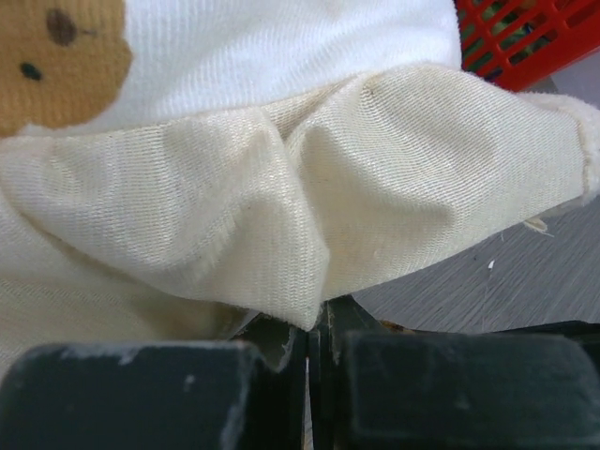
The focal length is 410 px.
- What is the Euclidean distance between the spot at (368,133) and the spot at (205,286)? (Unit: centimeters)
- 5.0 cm.
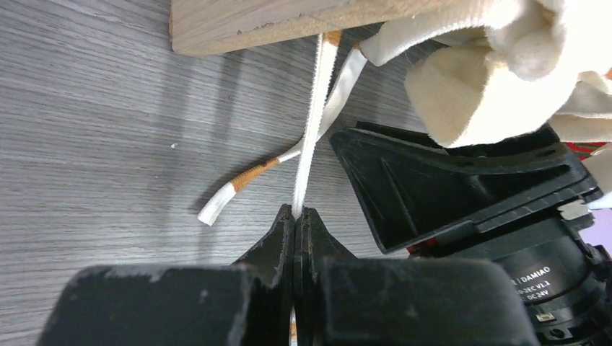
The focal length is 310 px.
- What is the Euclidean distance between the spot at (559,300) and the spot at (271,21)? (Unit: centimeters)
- 18.4 cm.
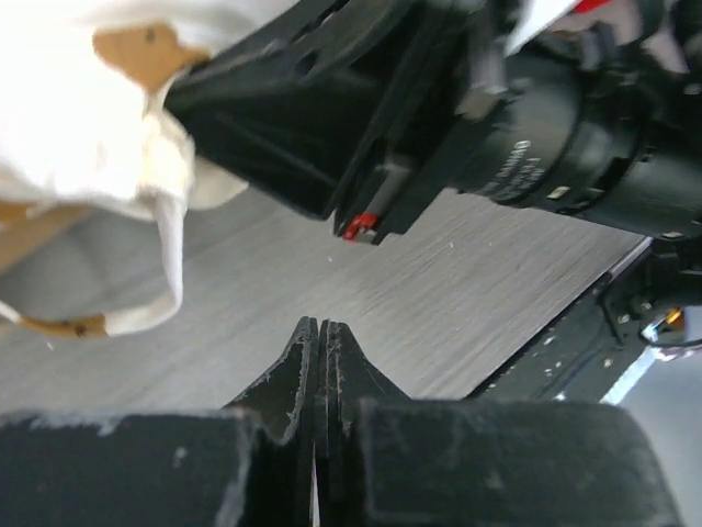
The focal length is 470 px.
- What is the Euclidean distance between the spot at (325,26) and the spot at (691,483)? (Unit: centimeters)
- 73.2 cm.
